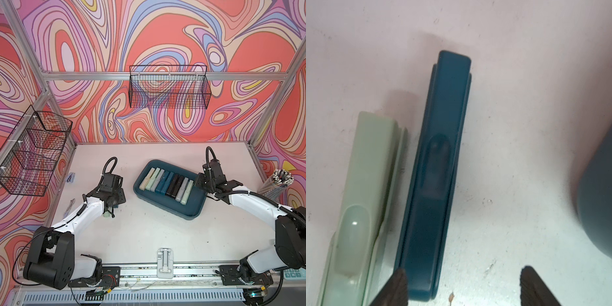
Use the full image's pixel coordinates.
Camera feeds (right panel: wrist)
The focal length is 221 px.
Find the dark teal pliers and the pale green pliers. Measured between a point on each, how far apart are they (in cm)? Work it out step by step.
Dark teal pliers: at (437, 168), depth: about 12.9 cm
Pale green pliers: at (362, 202), depth: about 11.8 cm
Difference across the image: about 4.3 cm
Depth difference = 12.9 - 11.8 = 1.1 cm
Total distance = sqrt(difference across the image^2 + depth difference^2) = sqrt(4.3^2 + 1.1^2) = 4.4 cm
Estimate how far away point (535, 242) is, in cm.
16.8
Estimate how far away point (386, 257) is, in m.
0.151
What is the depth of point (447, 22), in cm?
16.7
